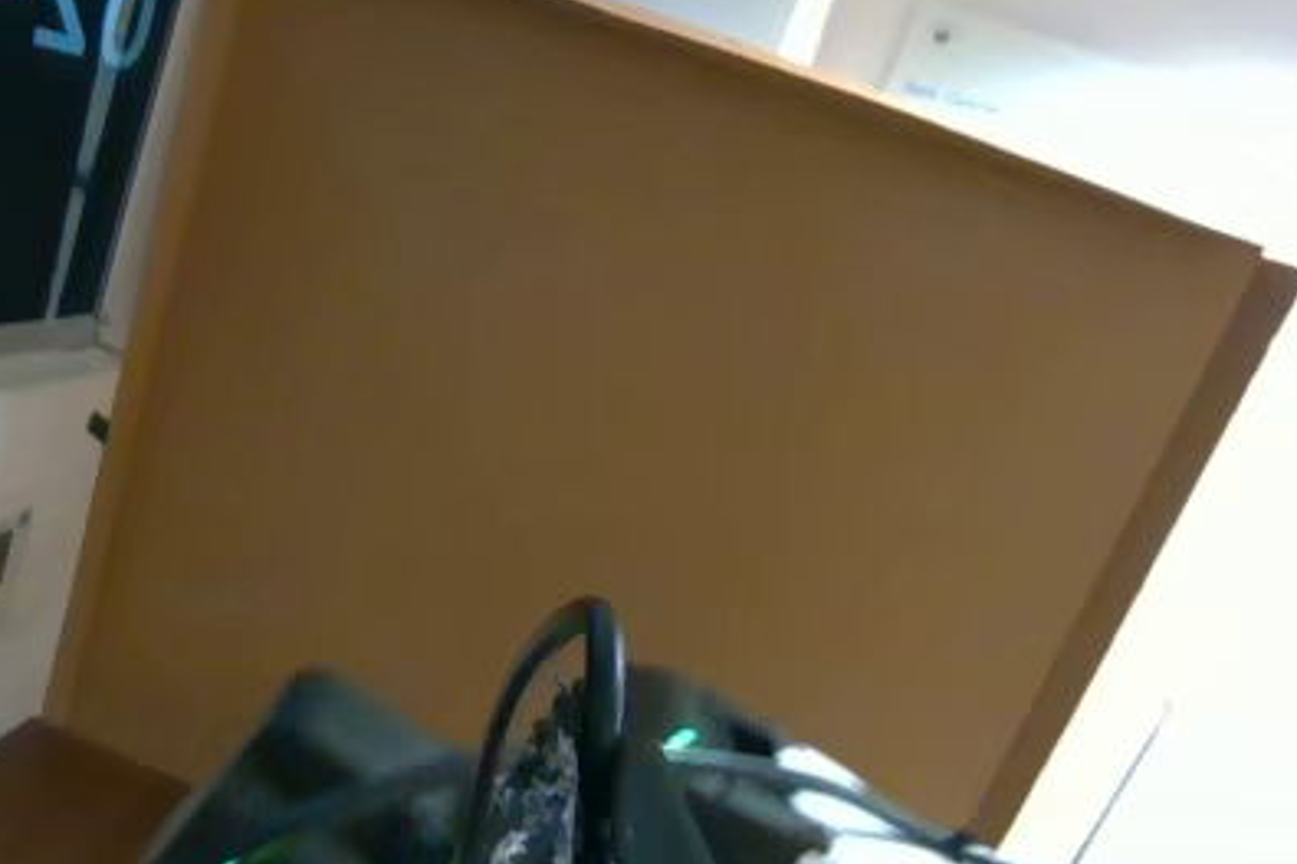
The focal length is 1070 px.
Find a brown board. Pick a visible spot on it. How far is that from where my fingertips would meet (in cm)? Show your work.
Where the fingertips would meet: at (602, 790), depth ≈ 9.5 cm
Brown board: at (622, 326), depth ≈ 85.4 cm
Ahead = object depth - fingertip depth = 85.4 - 9.5 = 75.9 cm
Right of the fingertips ≈ 0.8 cm
Down from the fingertips ≈ -10.2 cm
Total distance = sqrt(ahead^2 + right^2 + down^2) = sqrt(75.9^2 + 0.8^2 + (-10.2)^2) = 76.6 cm
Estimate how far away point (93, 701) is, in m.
1.009
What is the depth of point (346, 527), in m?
0.932
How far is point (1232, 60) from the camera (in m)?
2.144
